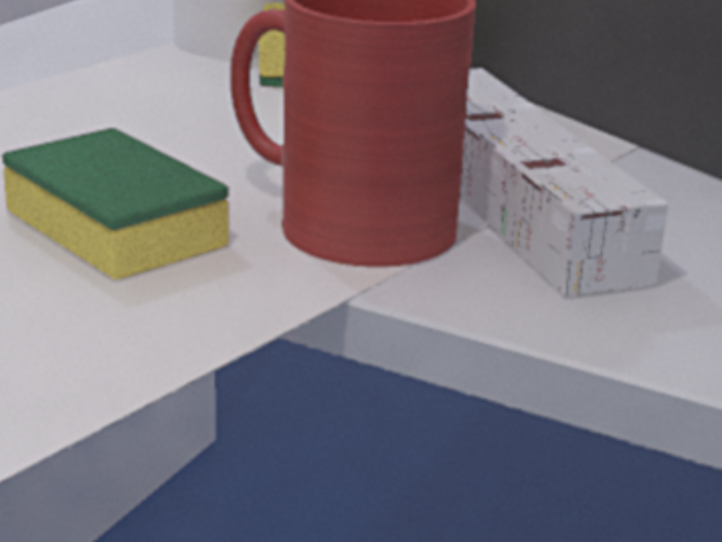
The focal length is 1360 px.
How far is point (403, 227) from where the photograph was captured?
58.6 centimetres

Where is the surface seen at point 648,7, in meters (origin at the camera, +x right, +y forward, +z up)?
(0.149, 0.714, 0.137)

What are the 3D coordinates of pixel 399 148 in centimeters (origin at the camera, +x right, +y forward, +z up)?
(1.6, 57.0, 5.1)

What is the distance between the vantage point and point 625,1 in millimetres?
725

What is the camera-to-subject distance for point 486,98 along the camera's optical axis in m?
0.684

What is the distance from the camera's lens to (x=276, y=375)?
6.056 feet

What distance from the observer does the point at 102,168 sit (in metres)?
0.605

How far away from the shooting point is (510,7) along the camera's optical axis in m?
0.796

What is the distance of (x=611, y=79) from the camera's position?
74.6 centimetres

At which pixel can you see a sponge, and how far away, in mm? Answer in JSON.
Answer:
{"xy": [116, 201], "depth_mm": 573}

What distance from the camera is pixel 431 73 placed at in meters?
0.561

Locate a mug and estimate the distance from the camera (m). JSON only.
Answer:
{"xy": [365, 116], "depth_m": 0.562}

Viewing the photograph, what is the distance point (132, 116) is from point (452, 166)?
0.773 ft

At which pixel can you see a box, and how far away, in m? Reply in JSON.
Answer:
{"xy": [557, 197], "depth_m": 0.571}
